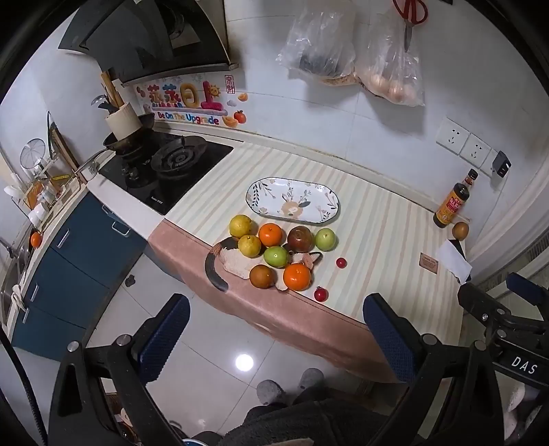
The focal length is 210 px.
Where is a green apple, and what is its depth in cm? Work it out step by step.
Pixel: (325, 238)
Opposite edges: (324, 251), (326, 228)
Size in pixels = sqrt((326 - 324)**2 + (251 - 228)**2) = 23 px
Physical size ~ 5.9 cm
Depth = focal length * physical size / size in pixels = 210 * 5.9 / 23 = 53.9 cm
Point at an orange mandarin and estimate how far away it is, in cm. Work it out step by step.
Pixel: (270, 234)
Opposite edges: (259, 239), (281, 230)
Size in pixels = sqrt((281 - 259)**2 + (239 - 230)**2) = 24 px
Physical size ~ 6.1 cm
Depth = focal length * physical size / size in pixels = 210 * 6.1 / 24 = 53.4 cm
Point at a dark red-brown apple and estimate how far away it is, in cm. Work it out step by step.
Pixel: (300, 238)
Opposite edges: (300, 225), (300, 253)
Size in pixels = 253 - 225 = 28 px
Physical size ~ 6.9 cm
Depth = focal length * physical size / size in pixels = 210 * 6.9 / 28 = 51.8 cm
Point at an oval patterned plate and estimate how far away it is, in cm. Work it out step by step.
Pixel: (329, 201)
Opposite edges: (246, 193), (339, 207)
Size in pixels = sqrt((339 - 246)**2 + (207 - 193)**2) = 94 px
Physical size ~ 28.7 cm
Depth = focal length * physical size / size in pixels = 210 * 28.7 / 94 = 64.1 cm
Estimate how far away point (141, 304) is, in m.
1.223
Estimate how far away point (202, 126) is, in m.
0.887
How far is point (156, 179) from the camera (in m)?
0.735
